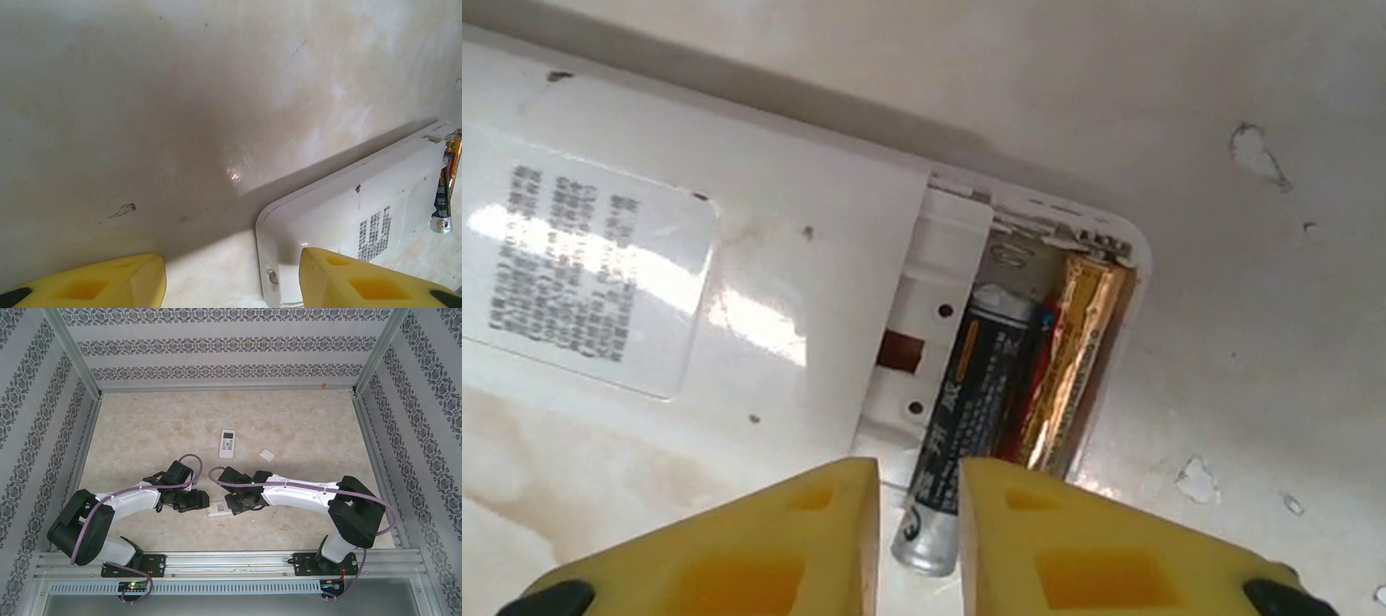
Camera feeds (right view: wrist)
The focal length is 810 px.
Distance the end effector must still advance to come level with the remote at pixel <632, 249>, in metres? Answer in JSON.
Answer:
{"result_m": 0.030}
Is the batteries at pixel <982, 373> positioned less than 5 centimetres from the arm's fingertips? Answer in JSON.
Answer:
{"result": true}
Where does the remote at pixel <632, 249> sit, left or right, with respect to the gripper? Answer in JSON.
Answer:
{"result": "left"}
